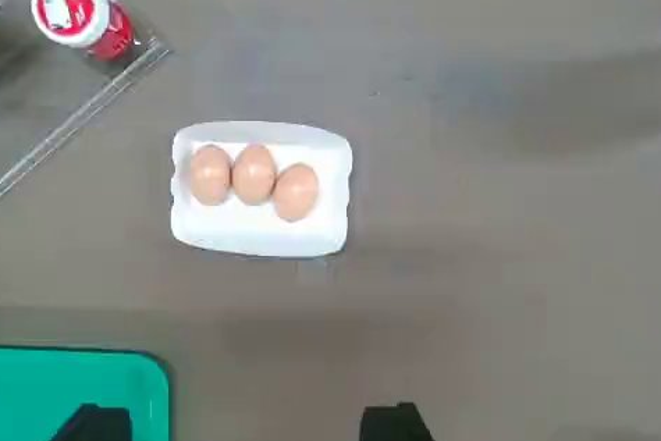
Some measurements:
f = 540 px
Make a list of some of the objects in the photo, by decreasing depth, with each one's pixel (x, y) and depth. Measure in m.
1. white object: [233, 227], 0.538 m
2. brown egg: [209, 171], 0.514 m
3. brown egg: [295, 195], 0.512 m
4. brown egg: [255, 173], 0.508 m

